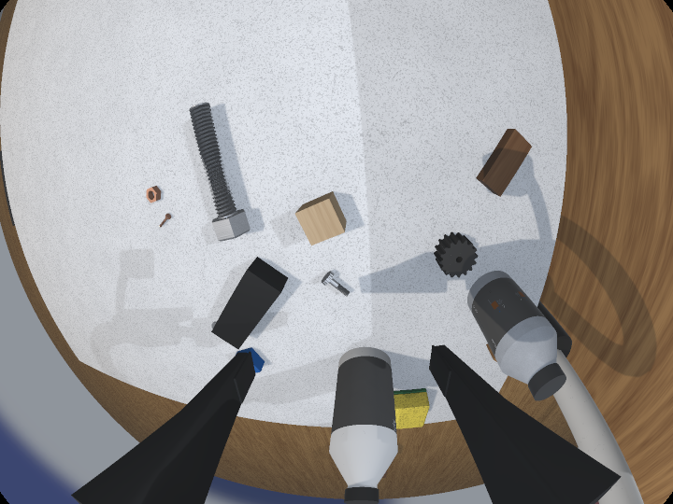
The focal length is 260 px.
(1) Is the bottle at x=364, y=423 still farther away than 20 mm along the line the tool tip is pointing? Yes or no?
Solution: Yes.
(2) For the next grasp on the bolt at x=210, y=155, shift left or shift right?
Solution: Looks like left.
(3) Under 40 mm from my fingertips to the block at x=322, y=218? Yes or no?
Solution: No.
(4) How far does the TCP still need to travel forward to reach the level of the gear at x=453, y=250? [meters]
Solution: About 0.080 m, forward only.
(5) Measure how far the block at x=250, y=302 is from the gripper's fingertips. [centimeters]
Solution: Estimated at 13.7 cm.
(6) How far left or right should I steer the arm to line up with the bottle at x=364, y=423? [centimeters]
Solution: About 2.2 cm right.
